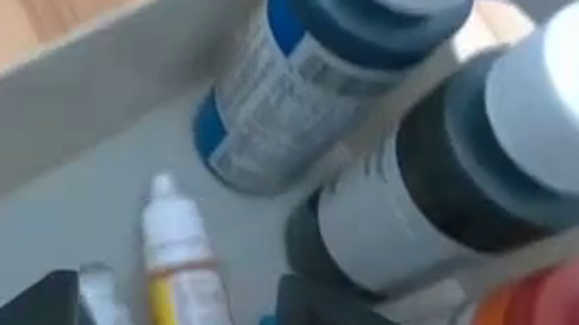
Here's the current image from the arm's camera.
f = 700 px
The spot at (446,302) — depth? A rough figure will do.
It's roughly 6 inches from the lens.
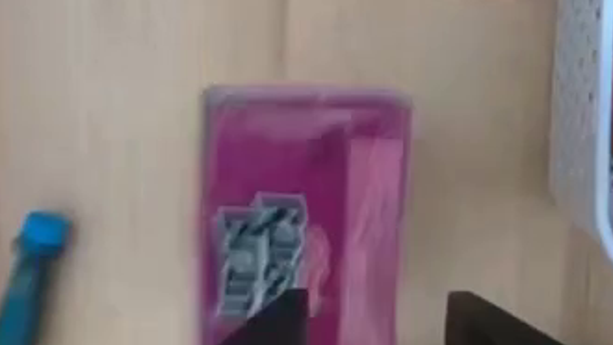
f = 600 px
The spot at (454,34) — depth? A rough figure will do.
It's roughly 9 inches from the lens.
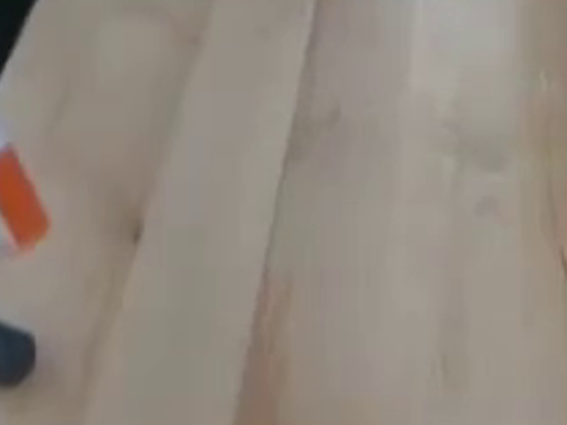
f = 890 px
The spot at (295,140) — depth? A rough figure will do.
It's roughly 15 inches from the lens.
